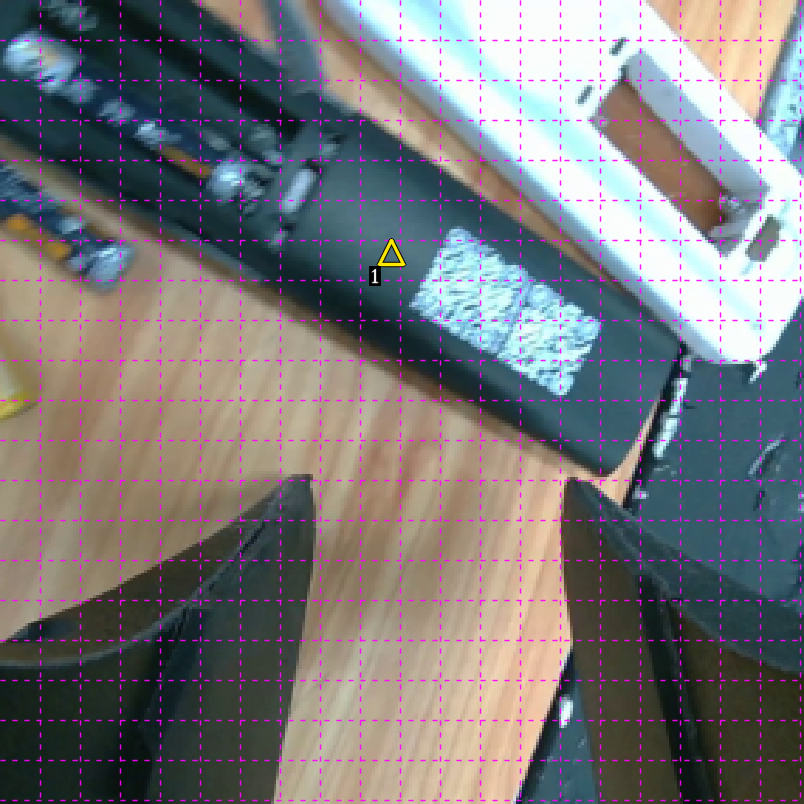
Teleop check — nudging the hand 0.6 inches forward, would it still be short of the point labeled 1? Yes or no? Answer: yes
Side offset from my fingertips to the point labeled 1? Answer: 0.4 inches left
